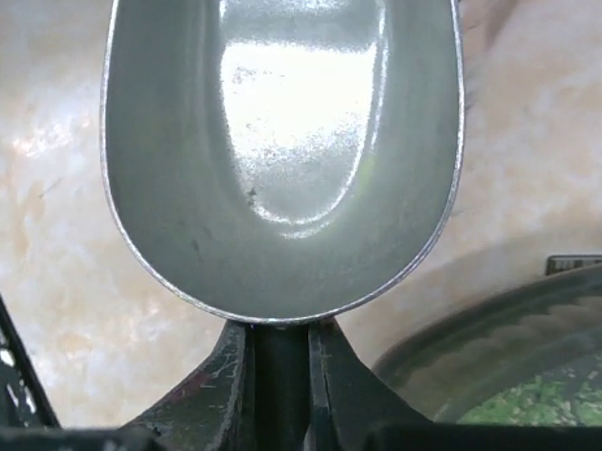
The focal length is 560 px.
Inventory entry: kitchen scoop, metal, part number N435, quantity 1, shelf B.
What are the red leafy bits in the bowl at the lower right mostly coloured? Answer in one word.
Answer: Green
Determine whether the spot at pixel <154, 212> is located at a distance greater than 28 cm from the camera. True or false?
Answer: false
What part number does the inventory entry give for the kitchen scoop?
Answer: The part number given for the kitchen scoop is N435.
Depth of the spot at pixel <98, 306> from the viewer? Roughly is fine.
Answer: 38 cm
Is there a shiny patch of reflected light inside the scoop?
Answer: Yes, bright light is reflecting off the inside of the scoop.
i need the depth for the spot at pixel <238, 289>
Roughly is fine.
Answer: 13 cm
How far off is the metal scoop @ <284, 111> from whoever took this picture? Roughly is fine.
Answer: 15 cm
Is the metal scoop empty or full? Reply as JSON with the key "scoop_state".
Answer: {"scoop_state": "empty"}
